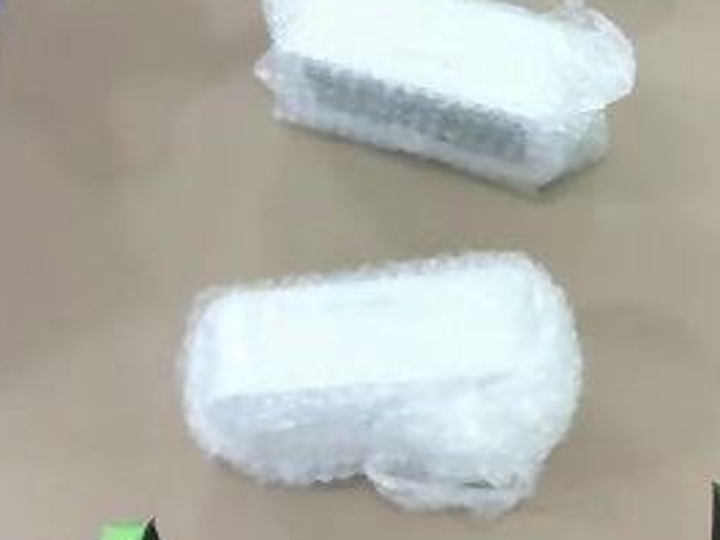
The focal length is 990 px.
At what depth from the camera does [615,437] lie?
428mm

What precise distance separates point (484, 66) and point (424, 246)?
0.320ft

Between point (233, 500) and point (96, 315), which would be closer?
point (233, 500)

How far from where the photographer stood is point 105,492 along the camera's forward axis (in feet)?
1.481

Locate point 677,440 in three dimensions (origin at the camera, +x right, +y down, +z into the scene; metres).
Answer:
(0.141, 0.077, 0.423)

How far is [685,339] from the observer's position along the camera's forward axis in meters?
0.438

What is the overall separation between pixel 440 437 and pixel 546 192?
0.164 meters

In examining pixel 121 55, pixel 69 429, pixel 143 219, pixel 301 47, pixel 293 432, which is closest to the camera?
pixel 293 432

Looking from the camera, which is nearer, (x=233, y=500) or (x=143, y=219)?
(x=233, y=500)

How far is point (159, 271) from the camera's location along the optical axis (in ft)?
1.606

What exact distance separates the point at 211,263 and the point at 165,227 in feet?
0.110

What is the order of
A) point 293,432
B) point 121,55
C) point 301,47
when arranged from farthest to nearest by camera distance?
1. point 121,55
2. point 301,47
3. point 293,432

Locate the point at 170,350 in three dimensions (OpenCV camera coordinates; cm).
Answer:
(-9.2, 3.9, 47.3)

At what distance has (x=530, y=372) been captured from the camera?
0.358 meters

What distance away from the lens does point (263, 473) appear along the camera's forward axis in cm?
40.1

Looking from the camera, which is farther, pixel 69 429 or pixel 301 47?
pixel 69 429

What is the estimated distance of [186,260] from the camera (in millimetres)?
490

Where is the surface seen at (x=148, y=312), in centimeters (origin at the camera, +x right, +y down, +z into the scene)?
(-10.4, 2.1, 48.2)

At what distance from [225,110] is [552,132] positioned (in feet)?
0.617

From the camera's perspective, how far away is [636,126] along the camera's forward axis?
481mm

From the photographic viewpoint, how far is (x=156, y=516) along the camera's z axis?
1.458 feet

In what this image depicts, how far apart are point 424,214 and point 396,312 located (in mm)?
112

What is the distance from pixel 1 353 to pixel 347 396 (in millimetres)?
216
